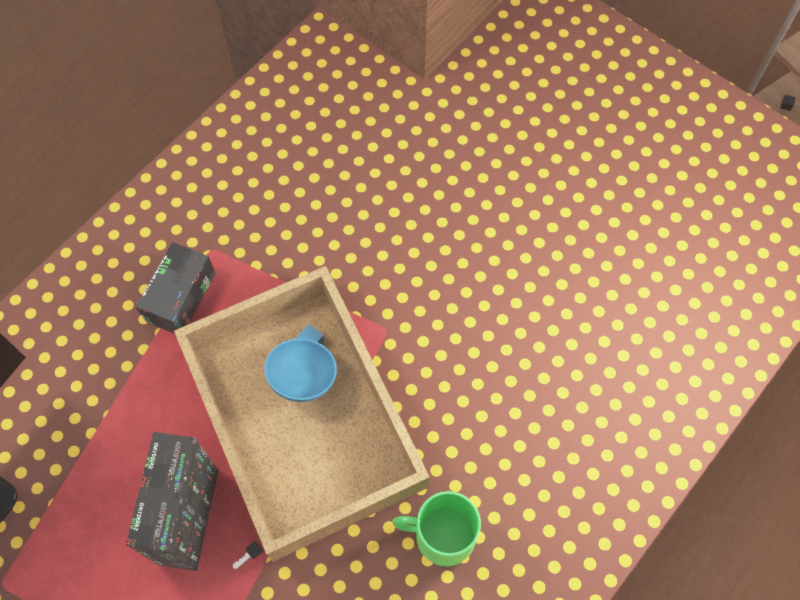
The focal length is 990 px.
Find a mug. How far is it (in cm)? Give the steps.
Position in the image: (444, 528)
Edges: (420, 548), (468, 499)
Span in pixels = sqrt((468 - 420)**2 + (548 - 499)**2) = 69 px
True span ~ 10.1 cm
Depth = focal length * true span / span in pixels = 990 * 10.1 / 69 = 144.9 cm
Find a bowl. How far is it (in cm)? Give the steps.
Position in the image: (300, 370)
Edges: (265, 370), (336, 370)
Span in pixels = 336 - 265 = 71 px
True span ~ 11.1 cm
Depth = focal length * true span / span in pixels = 990 * 11.1 / 71 = 154.8 cm
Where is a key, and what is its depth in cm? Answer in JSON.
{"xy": [250, 553], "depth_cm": 149.3}
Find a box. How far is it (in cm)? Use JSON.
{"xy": [173, 502], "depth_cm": 133.0}
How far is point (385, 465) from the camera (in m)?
1.545
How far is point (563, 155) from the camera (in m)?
1.764
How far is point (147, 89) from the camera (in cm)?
267.4
